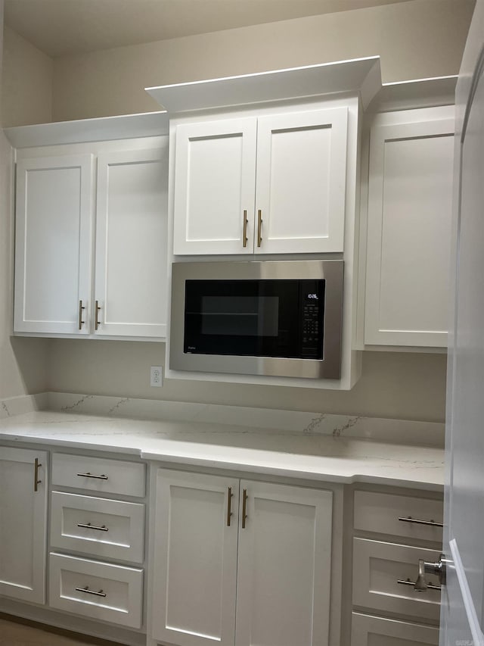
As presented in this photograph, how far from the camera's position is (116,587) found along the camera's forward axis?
82.4 inches

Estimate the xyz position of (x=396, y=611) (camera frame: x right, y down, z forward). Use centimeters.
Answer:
(53, 99, 171)

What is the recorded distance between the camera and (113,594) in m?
2.10

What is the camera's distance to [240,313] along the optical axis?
2061 millimetres

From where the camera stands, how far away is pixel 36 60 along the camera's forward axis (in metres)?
2.78

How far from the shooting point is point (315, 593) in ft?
5.81

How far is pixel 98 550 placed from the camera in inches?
83.3

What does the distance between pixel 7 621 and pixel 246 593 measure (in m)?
1.25

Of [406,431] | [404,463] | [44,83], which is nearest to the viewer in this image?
[404,463]

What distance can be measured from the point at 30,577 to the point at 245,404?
4.10 ft

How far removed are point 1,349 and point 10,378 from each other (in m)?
0.17

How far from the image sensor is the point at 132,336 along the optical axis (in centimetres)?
239

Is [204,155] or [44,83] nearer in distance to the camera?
[204,155]

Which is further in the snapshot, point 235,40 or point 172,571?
point 235,40

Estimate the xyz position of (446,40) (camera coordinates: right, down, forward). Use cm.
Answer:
(91, -126, 221)

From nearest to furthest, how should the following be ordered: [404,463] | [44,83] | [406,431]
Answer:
[404,463], [406,431], [44,83]

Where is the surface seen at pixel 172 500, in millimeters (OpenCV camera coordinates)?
(-278, 705, 1971)

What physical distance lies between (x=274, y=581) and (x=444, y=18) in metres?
2.46

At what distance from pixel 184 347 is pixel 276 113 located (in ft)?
3.40

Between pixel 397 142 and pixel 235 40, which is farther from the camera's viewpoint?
pixel 235 40

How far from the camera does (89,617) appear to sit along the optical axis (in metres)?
2.13

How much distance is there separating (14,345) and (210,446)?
4.22 feet

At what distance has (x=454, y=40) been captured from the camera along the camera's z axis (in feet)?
7.22
